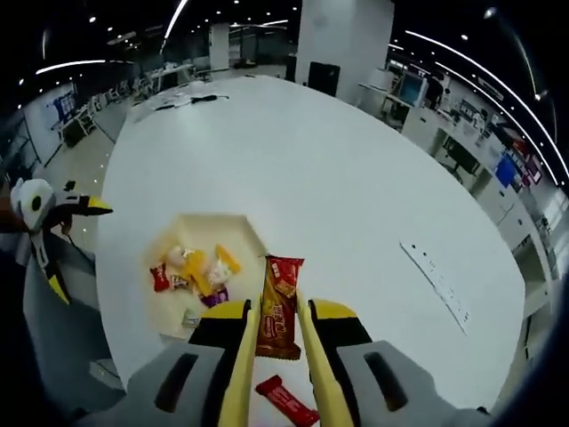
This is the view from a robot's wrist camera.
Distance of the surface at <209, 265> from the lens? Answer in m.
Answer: 0.257
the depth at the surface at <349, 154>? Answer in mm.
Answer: 514
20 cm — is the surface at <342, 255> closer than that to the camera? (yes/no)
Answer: no
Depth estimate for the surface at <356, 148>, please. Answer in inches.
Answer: 21.4
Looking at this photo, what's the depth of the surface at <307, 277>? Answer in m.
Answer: 0.278
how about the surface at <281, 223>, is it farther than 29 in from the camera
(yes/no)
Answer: no
